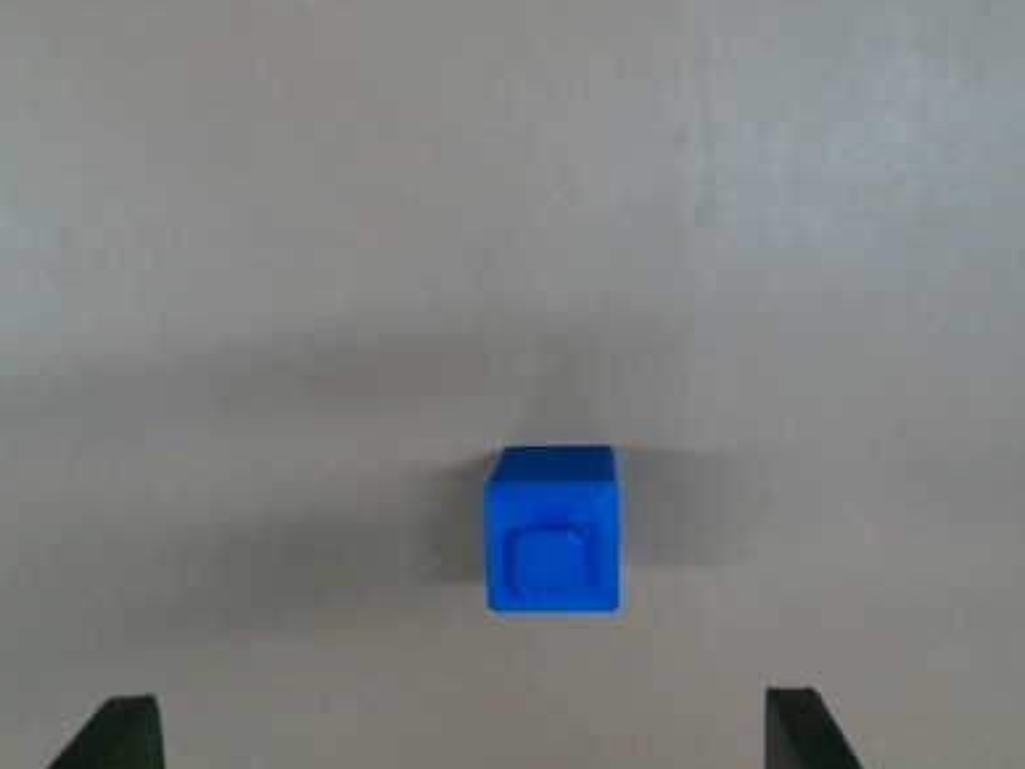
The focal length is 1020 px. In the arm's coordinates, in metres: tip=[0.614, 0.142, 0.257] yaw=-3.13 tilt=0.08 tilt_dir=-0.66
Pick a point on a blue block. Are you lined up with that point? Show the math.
Blue block: at (553, 498)
Where the gripper would land: (560, 414)
Gap right in the picture ≈ 0.001 m
Gap up in the picture ≈ -0.019 m
Picture right, in the arm's axes = (cos(yaw), sin(yaw)) = (cos(-3.13), sin(-3.13)) = (-1.000, -0.012)
Picture up, in the arm's axes = (-sin(yaw), cos(yaw)) = (0.012, -1.000)
Move = gap right × picture right + gap up × picture up = 0.001 × (-1.000, -0.012) + (-0.019) × (0.012, -1.000) = (-0.001, 0.019) m
Target = tip + move = (0.614, 0.142) + (-0.001, 0.019) = (0.613, 0.161) m
Distance to move = √((-0.001)² + 0.019²) = 0.019 m
Lined up (within 0.02 m)? 0.019 < 0.02, so yes
